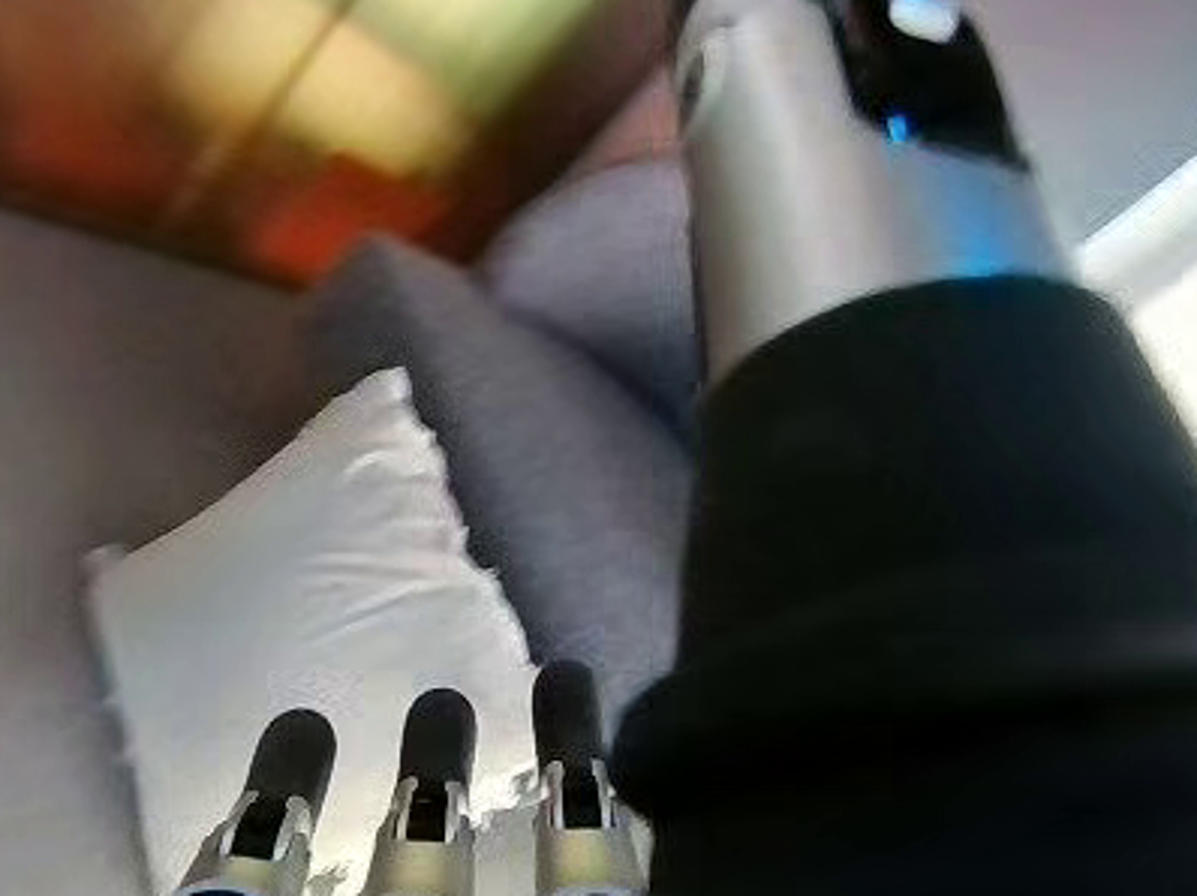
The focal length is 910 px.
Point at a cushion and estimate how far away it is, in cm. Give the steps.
Location: (323, 590)
Edge pixels: (128, 737), (487, 576)
Size in the image = sqrt((487 - 128)^2 + (737 - 576)^2) = 393 px
Real size ≈ 32.4 cm
Distance = focal length * real size / size in the image = 910 * 32.4 / 393 = 75.0 cm
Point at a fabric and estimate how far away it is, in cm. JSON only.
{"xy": [572, 479], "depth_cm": 89.8}
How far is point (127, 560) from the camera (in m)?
0.852
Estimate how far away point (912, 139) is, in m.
0.066
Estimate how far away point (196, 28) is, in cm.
112.3
